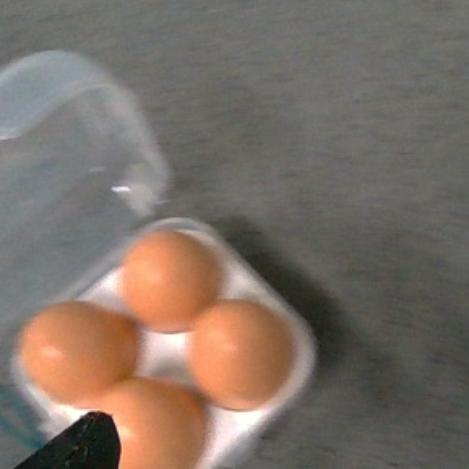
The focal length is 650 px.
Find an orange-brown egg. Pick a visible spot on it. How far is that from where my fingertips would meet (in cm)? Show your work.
Where the fingertips would meet: at (366, 433), depth ≈ 10.0 cm
Orange-brown egg: at (240, 349), depth ≈ 23.3 cm
Forward = object depth - fingertip depth = 23.3 - 10.0 = 13.3 cm
Right of the fingertips ≈ -3.5 cm
Down from the fingertips ≈ 0.0 cm
Total distance = √(forward² + right² + down²) = √(13.3² + (-3.5)² + 0.0²) = 13.8 cm
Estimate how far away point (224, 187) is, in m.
0.327
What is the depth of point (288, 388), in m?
0.246
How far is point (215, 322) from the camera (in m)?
0.237
